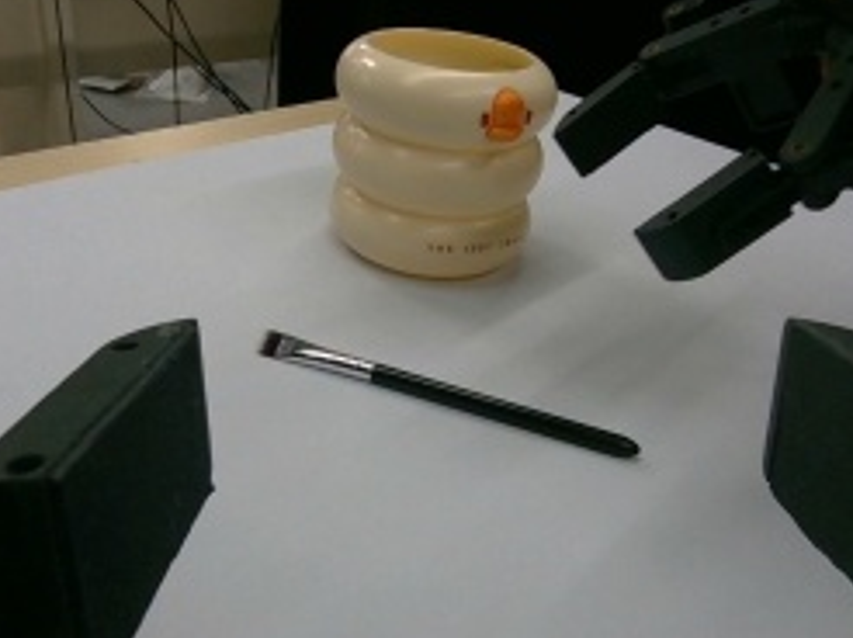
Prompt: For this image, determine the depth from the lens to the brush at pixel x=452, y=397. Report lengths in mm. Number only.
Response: 288

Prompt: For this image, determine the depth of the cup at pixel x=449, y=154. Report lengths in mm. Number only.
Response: 332

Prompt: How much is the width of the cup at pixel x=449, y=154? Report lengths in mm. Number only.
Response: 96

